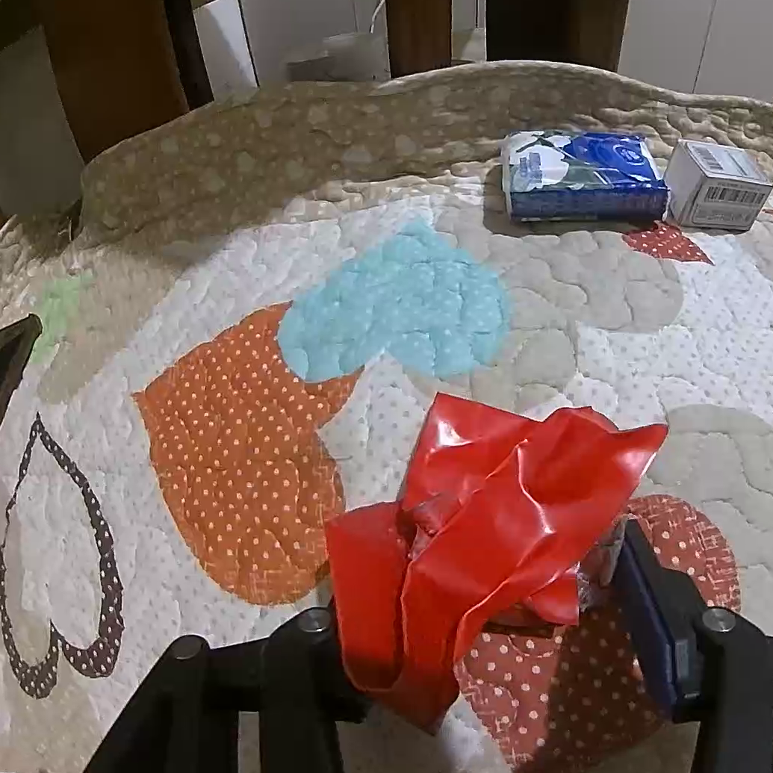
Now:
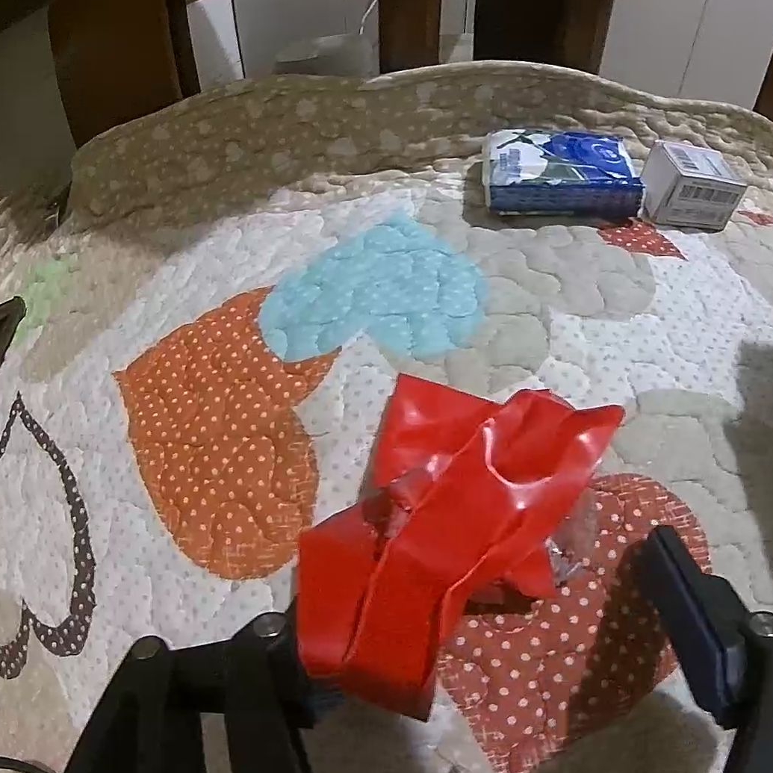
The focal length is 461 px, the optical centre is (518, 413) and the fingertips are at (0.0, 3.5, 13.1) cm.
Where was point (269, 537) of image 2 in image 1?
[296, 563]
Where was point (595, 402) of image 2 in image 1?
[629, 422]
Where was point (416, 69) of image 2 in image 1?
[427, 72]
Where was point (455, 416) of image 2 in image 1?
[490, 436]
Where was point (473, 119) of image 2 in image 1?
[490, 121]
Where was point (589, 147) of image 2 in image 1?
[611, 148]
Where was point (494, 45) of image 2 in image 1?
[507, 39]
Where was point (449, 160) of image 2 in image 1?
[468, 164]
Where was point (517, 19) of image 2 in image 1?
[530, 15]
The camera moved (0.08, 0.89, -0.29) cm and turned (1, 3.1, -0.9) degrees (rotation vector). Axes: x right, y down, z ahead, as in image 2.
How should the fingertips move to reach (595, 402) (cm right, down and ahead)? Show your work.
Match in image 1: (629, 422)
Lens distortion: small
Corrected for the turn = (629, 422) rotated by (-1, -3.1, 0.9) degrees = (603, 431)
Disparity in y = 431 - 402 = 29 px
Pixels from centre = 431 - 413 = 18 px
Depth = (focal length * move down - pixels from centre * move ahead) / disparity = (461 * 0.89 - 18 * (-0.29)) / 29 = (410.29 - (-5.22)) / 29 = 415.51 / 29 = 14.3 cm
Right of the camera = (x - centre x) * depth / focal length = (595 - 518) * 14.3 / 461 = 2.4 cm
Down from the camera = (y - centre y) * depth / focal length = (402 - 413) * 14.3 / 461 = -0.3 cm
Offset = (right, down, depth) - fingertips = (2.4, -0.3, 14.3) - (0.0, 3.5, 13.1) = (2.4, -3.8, 1.2) cm
Is that point where the fingertips would close? no
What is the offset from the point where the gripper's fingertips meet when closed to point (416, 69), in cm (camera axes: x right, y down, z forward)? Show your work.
Match in image 1: (427, 72)
Lens distortion: too large to triangulate
Depth ≈ 17.3 cm
Right of the camera ≈ -5.0 cm
Down from the camera ≈ -16.7 cm
Offset = (right, down, depth) - fingertips = (-5.0, -16.7, 17.3) - (0.0, 3.5, 13.1) = (-5.0, -20.2, 4.2) cm
Is that point where the fingertips would close? no
